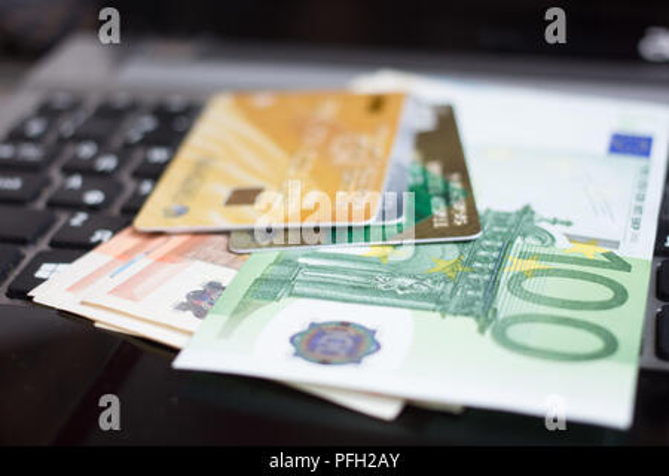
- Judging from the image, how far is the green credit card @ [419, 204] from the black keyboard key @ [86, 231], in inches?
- 3 inches
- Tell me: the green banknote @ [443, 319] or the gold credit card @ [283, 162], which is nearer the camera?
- the green banknote
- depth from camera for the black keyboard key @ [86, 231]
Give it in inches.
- 10 inches
